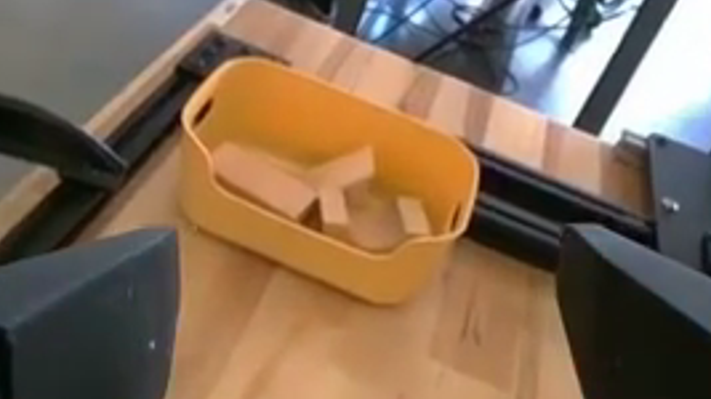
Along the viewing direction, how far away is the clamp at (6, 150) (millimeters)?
419 millimeters.
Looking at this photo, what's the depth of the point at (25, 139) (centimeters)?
41.7 centimeters.
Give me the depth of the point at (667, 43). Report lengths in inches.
125.9 inches.
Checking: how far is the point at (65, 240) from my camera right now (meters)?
0.416 meters.
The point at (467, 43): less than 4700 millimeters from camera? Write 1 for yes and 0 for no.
1
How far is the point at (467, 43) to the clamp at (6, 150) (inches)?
84.5 inches.
